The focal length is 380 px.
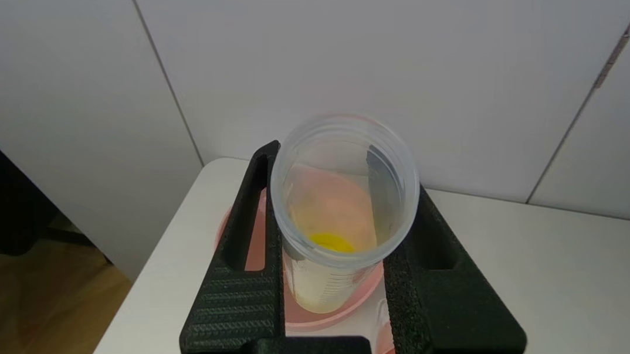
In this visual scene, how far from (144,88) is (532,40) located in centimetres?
38.4

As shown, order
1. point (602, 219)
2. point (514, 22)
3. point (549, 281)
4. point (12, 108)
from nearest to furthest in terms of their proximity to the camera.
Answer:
point (514, 22) → point (549, 281) → point (602, 219) → point (12, 108)

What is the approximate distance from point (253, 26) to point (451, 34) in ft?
0.550

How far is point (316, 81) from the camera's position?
36.4 centimetres

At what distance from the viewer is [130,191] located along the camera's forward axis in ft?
2.049

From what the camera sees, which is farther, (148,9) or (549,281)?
(549,281)

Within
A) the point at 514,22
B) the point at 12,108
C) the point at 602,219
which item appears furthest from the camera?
the point at 12,108

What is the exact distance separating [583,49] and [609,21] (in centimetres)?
2.3

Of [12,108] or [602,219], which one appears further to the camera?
[12,108]

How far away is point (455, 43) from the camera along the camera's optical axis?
30.5 cm

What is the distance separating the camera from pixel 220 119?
1.434ft

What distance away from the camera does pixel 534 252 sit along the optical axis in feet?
1.270

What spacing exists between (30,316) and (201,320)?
4.924ft

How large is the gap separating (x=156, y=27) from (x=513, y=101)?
33.5 centimetres

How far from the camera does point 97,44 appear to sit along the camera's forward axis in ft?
1.255

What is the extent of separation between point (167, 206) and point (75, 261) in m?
0.929

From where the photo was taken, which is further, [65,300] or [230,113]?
[65,300]

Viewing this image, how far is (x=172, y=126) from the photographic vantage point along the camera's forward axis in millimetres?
465

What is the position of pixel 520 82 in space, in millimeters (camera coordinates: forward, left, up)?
(318, -169, 78)

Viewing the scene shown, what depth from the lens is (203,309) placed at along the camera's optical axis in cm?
7.0

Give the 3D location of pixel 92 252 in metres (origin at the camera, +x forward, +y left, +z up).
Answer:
(1.319, 0.797, -0.270)

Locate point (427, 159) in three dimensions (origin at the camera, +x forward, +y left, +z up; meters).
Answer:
(0.410, -0.119, 0.019)

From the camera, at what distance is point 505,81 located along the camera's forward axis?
320 millimetres
